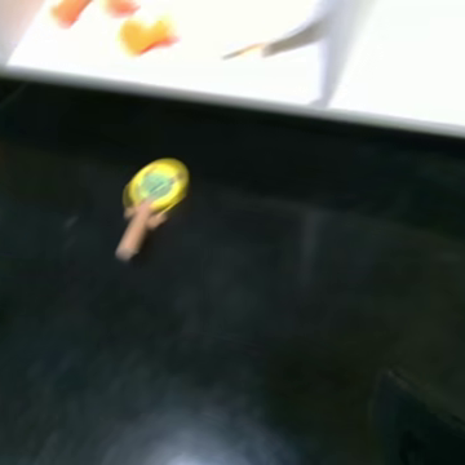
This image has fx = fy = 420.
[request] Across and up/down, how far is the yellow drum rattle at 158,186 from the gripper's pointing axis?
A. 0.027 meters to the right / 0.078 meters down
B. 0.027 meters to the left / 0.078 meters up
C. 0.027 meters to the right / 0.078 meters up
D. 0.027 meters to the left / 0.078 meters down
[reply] D
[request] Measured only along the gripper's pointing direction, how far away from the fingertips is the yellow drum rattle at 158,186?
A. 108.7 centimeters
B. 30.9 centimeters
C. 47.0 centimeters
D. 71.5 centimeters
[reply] B
